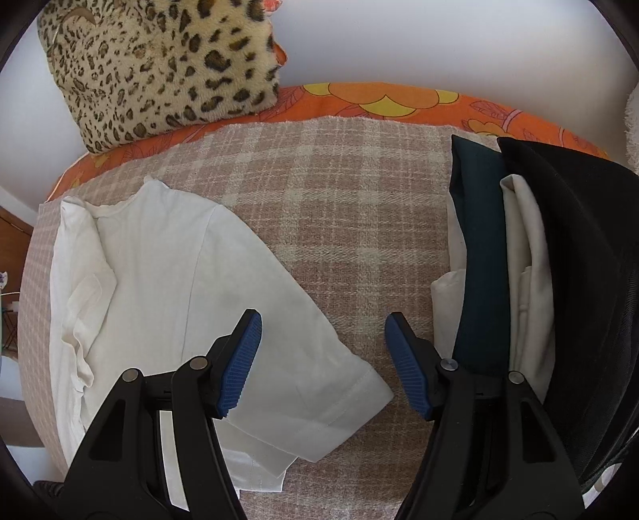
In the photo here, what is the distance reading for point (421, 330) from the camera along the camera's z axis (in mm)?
116

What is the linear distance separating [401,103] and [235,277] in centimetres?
19.7

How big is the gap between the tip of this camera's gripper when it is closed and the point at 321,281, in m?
0.022

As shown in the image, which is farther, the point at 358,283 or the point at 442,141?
the point at 442,141

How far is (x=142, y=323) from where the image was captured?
0.439ft

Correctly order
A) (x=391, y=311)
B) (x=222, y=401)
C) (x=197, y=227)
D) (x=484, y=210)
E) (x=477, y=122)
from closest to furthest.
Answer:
(x=222, y=401) < (x=484, y=210) < (x=391, y=311) < (x=197, y=227) < (x=477, y=122)

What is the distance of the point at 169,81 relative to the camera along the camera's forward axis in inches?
6.46

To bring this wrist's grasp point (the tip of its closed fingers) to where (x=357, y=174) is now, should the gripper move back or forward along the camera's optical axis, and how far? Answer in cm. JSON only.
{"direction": "forward", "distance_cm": 2.3}

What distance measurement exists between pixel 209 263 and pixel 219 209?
0.036 meters

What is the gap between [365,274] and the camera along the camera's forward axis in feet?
0.427

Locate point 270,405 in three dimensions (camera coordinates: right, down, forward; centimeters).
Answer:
(-2.5, 7.4, 10.2)

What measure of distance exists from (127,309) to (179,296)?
56 millimetres

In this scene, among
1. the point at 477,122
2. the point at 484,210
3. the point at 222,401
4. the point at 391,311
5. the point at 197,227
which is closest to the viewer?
the point at 222,401

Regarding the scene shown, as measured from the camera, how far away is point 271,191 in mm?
157

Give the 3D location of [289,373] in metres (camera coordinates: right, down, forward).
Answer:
(-0.015, 0.058, 0.108)

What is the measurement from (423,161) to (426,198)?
3.1 centimetres

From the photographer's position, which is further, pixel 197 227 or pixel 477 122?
pixel 477 122

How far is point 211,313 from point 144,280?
66 mm

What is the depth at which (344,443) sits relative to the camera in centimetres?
10.1

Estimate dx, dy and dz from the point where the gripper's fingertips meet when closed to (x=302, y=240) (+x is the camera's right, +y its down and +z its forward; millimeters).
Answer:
(-12, -44, 13)

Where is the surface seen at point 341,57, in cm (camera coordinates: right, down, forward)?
(2.2, -21.3, 20.6)

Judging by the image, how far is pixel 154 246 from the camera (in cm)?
14.9

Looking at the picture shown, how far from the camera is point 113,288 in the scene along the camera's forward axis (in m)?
0.146

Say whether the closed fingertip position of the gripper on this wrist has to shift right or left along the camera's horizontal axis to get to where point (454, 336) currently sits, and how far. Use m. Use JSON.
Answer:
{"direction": "right", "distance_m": 0.053}

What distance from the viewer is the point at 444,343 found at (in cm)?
9.0

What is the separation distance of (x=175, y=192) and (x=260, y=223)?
0.276ft

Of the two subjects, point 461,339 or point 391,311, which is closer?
point 461,339
